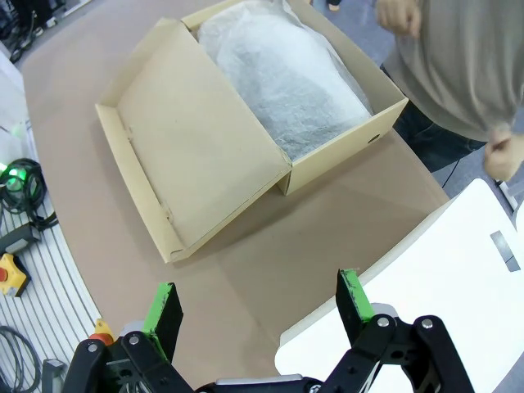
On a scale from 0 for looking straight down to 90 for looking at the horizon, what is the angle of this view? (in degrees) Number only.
18
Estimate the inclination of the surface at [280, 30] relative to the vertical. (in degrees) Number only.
80
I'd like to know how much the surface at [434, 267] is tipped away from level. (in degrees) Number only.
1
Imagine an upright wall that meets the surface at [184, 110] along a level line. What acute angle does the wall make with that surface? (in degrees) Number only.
53
